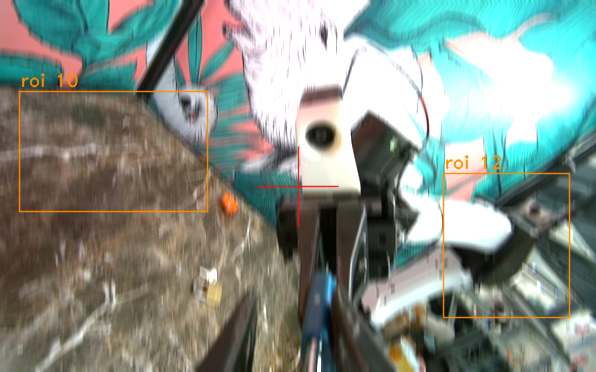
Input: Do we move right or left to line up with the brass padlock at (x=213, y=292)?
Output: Left.
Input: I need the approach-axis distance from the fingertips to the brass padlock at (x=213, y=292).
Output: About 187 mm.
